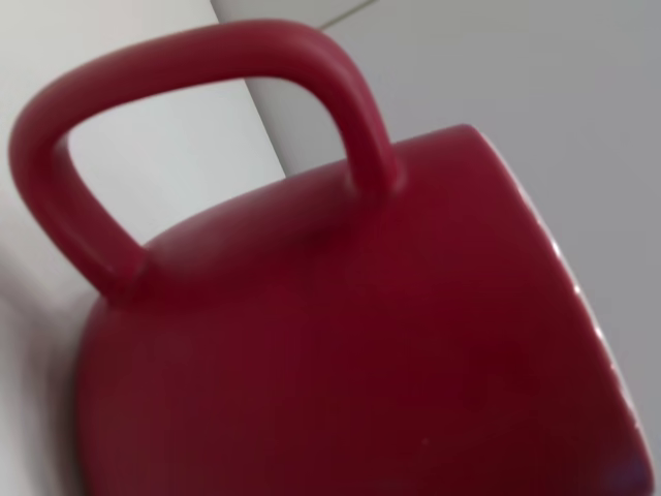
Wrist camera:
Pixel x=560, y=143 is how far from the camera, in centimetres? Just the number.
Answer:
38.3
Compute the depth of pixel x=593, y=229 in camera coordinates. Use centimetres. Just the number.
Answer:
37.3
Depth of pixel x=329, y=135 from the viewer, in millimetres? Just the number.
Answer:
440
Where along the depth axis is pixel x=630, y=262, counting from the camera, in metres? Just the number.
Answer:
0.367
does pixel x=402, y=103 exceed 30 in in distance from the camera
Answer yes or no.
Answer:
No.
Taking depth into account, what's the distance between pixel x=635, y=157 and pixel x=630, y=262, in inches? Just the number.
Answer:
2.5
